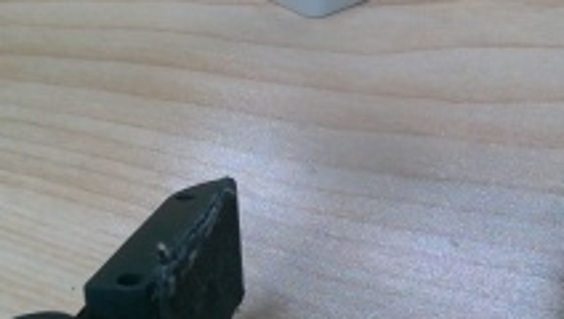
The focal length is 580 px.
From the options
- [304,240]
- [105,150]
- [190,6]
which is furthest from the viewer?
[190,6]

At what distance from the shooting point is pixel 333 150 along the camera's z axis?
12.6 cm

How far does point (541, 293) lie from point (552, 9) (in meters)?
0.074

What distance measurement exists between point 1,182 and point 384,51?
0.091 meters

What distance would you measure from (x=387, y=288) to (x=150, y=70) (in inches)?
3.19

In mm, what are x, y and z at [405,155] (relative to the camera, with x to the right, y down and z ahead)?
(27, -1, 121)

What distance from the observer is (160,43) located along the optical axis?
154 millimetres

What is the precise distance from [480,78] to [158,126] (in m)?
0.074

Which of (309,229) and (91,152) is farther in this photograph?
(91,152)

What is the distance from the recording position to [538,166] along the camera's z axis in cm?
11.4

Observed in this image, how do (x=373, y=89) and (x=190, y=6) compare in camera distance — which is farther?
(x=190, y=6)

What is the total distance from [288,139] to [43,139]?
57mm

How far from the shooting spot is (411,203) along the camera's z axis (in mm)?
115

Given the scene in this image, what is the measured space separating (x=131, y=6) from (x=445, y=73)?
86 mm

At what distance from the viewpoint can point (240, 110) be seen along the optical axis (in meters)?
0.137

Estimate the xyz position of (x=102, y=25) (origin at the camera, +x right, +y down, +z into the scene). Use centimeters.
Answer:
(-4.6, -3.5, 16.2)

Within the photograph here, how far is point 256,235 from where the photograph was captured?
0.388 feet

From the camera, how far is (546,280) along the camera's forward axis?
0.100 metres

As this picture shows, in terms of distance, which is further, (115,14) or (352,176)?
(115,14)

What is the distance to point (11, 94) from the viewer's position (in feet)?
0.504

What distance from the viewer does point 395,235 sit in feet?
0.367

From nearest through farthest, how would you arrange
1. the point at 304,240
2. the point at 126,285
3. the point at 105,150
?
the point at 126,285
the point at 304,240
the point at 105,150

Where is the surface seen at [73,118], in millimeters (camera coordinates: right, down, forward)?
(-48, -9, 145)
